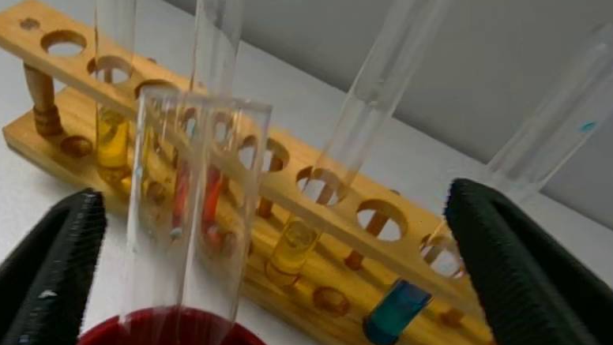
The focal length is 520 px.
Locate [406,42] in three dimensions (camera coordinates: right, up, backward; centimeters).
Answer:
(3.0, 4.0, -16.9)

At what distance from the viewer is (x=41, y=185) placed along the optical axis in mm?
290

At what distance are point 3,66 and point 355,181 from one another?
0.282m

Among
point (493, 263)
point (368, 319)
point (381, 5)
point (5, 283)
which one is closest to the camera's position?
point (5, 283)

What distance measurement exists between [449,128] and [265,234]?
20.2cm

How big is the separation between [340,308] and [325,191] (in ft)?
0.272

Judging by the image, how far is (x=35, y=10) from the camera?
260 millimetres

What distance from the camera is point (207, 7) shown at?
7.74 inches

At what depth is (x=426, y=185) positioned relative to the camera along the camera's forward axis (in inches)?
15.24

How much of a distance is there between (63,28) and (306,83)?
22.0 cm

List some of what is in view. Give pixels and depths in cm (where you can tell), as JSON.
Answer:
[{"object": "yellow-liquid tube", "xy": [112, 137], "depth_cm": 26.9}, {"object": "wooden test tube rack", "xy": [344, 245]}]

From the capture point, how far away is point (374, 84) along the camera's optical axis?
0.181 metres

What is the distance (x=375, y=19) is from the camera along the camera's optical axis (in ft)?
1.332

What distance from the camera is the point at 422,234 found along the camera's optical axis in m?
0.224

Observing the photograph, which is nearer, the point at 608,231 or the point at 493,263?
the point at 493,263

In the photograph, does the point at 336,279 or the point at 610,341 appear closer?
the point at 610,341

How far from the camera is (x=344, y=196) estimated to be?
0.733 ft

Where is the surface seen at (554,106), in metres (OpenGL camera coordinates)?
(0.068, 0.018, -0.155)
